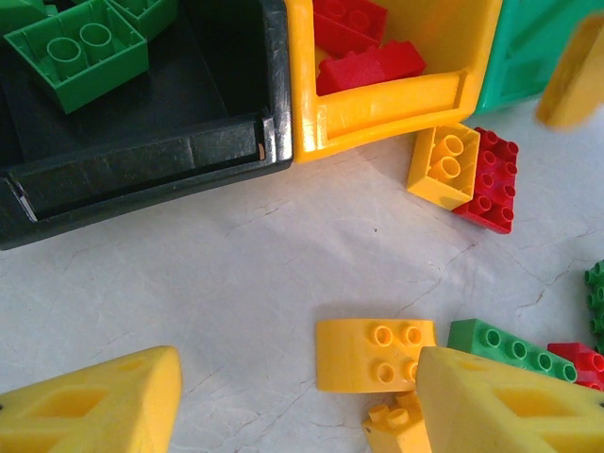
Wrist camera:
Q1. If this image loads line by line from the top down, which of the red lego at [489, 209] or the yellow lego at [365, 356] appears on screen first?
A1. The red lego

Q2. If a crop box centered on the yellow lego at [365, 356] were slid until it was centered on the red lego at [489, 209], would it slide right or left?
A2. Right

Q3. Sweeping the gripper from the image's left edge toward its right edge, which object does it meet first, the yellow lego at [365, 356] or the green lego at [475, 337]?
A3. The yellow lego

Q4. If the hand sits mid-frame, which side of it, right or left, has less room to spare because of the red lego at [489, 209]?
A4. Right

